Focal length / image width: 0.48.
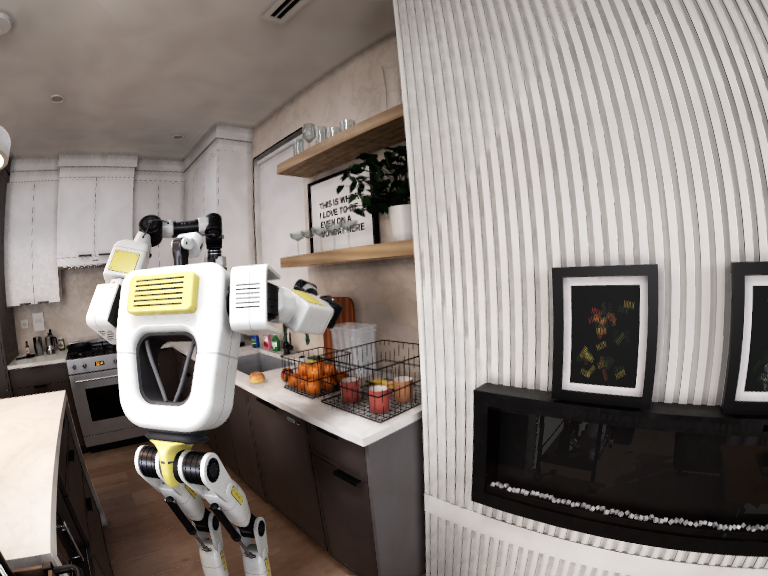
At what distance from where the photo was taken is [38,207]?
7.290 feet

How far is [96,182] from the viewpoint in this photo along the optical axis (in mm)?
2658

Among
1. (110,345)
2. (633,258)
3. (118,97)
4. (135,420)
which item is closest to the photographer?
(633,258)

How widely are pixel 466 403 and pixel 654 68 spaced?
1165mm

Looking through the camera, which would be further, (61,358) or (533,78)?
(61,358)

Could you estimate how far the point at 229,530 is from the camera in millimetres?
961

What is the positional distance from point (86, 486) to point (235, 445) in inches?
40.41

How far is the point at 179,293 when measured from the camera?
3.049 ft

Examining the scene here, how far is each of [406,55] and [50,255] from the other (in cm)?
337.2

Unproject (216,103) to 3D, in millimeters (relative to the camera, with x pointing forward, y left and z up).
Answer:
(2216, 1207, 1330)

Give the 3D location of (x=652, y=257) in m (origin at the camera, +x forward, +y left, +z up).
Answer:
(0.733, -0.663, 0.075)

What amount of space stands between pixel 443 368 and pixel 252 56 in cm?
194.0

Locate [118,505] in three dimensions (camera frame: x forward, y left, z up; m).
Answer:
(1.714, 1.808, -1.481)

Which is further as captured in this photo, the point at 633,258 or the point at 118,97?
the point at 118,97

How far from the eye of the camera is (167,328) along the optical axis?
0.95 meters

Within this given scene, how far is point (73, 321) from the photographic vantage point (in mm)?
2719

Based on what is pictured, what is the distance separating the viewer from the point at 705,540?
20.60 inches

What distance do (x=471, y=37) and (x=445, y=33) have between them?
0.11 m

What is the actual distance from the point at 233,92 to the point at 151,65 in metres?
0.65

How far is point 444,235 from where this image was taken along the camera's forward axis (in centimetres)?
116.9

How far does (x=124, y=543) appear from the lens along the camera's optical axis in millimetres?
1367

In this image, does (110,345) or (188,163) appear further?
(188,163)

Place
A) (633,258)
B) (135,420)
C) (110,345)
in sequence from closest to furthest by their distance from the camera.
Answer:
1. (633,258)
2. (135,420)
3. (110,345)
